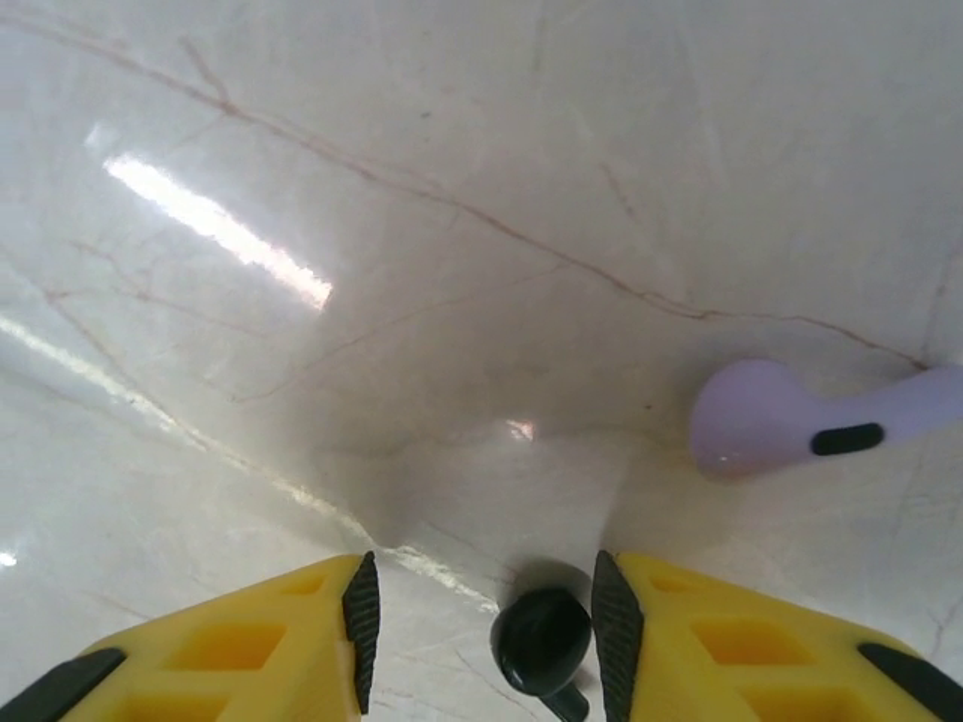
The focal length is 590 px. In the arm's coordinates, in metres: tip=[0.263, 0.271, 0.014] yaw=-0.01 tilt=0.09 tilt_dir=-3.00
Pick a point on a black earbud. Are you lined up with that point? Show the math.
Black earbud: at (543, 632)
Spot straight below the gripper: (485, 567)
Error right in the image ≈ 0.010 m
Error up in the image ≈ -0.007 m
Image right, in the arm's axes = (cos(yaw), sin(yaw)) = (cos(-0.01), sin(-0.01)) = (1.000, -0.010)
Image up, in the arm's axes = (-sin(yaw), cos(yaw)) = (0.010, 1.000)
Move = error right · image right + error up · image up = 0.010 · (1.000, -0.010) + (-0.007) · (0.010, 1.000) = (0.010, -0.007) m
Target = tip + move = (0.263, 0.271) + (0.010, -0.007) = (0.273, 0.264) m
Length of the move = √(0.010² + (-0.007)²) = 0.012 m
Lined up (within 0.02 m)? 0.012 < 0.02, so yes
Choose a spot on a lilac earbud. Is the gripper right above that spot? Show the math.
Lilac earbud: at (757, 421)
Spot straight below the gripper: (485, 567)
Error right in the image ≈ 0.032 m
Error up in the image ≈ 0.038 m
Image right, in the arm's axes = (cos(yaw), sin(yaw)) = (cos(-0.01), sin(-0.01)) = (1.000, -0.010)
Image up, in the arm's axes = (-sin(yaw), cos(yaw)) = (0.010, 1.000)
Move = error right · image right + error up · image up = 0.032 · (1.000, -0.010) + 0.038 · (0.010, 1.000) = (0.032, 0.038) m
Target = tip + move = (0.263, 0.271) + (0.032, 0.038) = (0.295, 0.309) m
Length of the move = √(0.032² + 0.038²) = 0.050 m
Lined up (within 0.02 m)? 0.050 ≥ 0.02, so no
